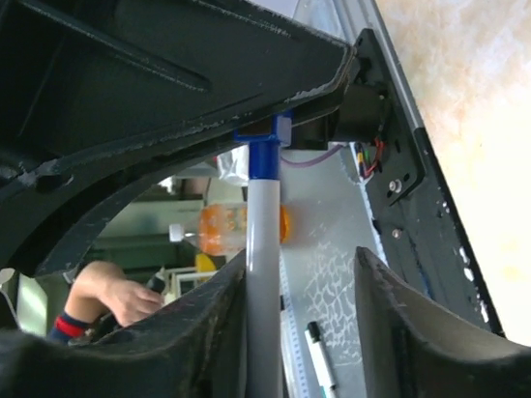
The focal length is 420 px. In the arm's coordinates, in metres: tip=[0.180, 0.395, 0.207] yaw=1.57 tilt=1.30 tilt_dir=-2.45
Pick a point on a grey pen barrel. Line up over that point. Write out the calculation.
Grey pen barrel: at (262, 246)
Spot straight below the gripper: (306, 257)
Offset right in the picture ≈ 0.019 m, ignoring height (the point only appears left of the landing spot because of the viewpoint)
Offset up in the picture ≈ 0.007 m
Picture right, in the arm's axes = (cos(yaw), sin(yaw)) = (cos(1.57), sin(1.57)) = (0.001, 1.000)
Picture up, in the arm's axes = (-sin(yaw), cos(yaw)) = (-1.000, 0.001)
Move = offset right × picture right + offset up × picture up = 0.019 × (0.001, 1.000) + 0.007 × (-1.000, 0.001) = (-0.007, 0.019) m
Target = tip + move = (0.180, 0.395) + (-0.007, 0.019) = (0.173, 0.414) m
Distance to move = √((-0.007)² + 0.019²) = 0.02025 m
Lined up before moving (within 0.02 m)? 0.02025 ≥ 0.02, so no
